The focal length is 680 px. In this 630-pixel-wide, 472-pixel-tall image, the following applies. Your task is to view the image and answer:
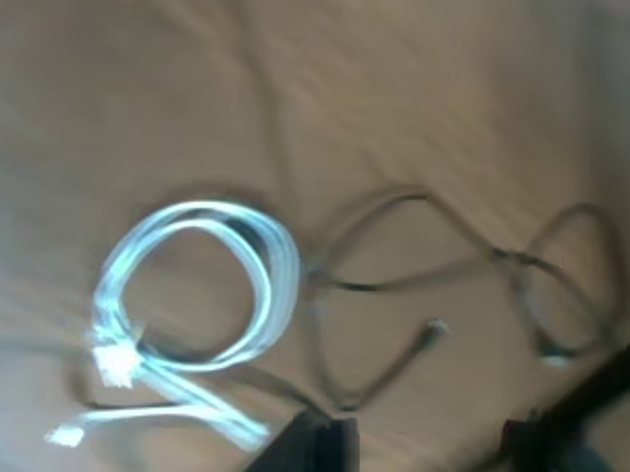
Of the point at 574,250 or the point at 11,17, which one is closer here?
the point at 11,17

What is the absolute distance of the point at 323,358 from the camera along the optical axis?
1.578 feet

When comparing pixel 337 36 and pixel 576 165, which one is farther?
pixel 576 165

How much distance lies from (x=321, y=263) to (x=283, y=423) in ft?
0.363

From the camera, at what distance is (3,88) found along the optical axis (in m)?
0.369

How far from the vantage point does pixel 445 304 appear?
0.531 meters

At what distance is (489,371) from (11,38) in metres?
0.418

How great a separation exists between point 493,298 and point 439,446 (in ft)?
0.419

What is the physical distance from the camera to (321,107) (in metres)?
0.457

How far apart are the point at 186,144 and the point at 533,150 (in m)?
0.299

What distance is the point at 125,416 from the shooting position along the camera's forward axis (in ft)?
1.377

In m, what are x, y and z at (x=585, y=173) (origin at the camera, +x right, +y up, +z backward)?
(0.251, 0.058, -0.596)

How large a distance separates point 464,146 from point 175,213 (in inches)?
9.07

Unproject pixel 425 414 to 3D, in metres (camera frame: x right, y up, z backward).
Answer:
(0.088, -0.141, -0.533)

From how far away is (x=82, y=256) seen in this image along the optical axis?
0.397m

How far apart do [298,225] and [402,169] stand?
9.2cm

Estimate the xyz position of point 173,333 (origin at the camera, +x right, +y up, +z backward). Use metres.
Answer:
(-0.082, -0.058, -0.427)

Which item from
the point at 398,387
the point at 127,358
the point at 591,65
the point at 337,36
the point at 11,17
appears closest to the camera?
the point at 11,17

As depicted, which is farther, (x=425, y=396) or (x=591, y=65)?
(x=591, y=65)

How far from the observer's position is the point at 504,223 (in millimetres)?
553

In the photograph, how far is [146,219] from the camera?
1.349ft

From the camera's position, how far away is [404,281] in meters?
0.507

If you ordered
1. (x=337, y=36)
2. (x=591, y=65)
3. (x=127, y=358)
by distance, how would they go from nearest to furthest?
(x=127, y=358) → (x=337, y=36) → (x=591, y=65)
